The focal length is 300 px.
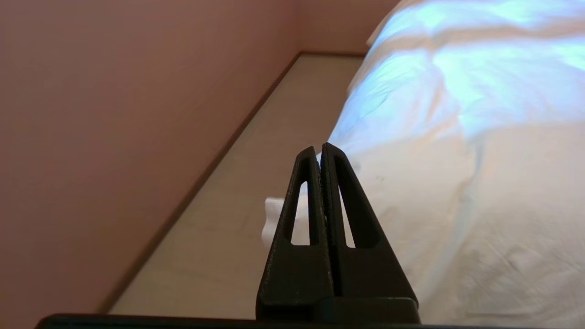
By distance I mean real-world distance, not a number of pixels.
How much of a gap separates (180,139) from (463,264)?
41.02 inches

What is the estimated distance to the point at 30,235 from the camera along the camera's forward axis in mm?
679

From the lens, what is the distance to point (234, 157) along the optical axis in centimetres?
138.5

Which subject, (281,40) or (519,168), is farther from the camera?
(281,40)

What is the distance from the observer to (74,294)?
79.3 cm

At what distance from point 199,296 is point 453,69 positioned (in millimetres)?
940

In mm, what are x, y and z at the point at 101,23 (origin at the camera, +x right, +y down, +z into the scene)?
(-526, -389, 803)

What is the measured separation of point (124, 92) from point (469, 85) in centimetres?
92.4

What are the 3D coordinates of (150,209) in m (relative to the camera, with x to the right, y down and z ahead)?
(-0.506, 0.148, 1.040)

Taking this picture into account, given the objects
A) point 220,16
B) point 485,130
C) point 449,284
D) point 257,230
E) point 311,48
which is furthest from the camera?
point 311,48

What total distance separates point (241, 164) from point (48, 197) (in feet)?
2.403

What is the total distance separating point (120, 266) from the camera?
3.072 ft

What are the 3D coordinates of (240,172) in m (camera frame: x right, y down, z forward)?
(-0.240, 0.023, 1.313)

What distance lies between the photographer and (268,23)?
74.35 inches

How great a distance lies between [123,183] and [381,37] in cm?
99.5

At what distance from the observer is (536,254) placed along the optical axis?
0.391 metres

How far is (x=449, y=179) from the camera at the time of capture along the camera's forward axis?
0.435 meters

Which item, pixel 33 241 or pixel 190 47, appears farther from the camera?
pixel 190 47

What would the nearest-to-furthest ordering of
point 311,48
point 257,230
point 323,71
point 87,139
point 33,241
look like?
1. point 33,241
2. point 87,139
3. point 257,230
4. point 323,71
5. point 311,48

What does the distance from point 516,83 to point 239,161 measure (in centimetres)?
103.9

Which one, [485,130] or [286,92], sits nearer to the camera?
[485,130]

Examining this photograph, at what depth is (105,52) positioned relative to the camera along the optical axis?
0.825 m

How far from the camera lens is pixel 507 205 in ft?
1.328
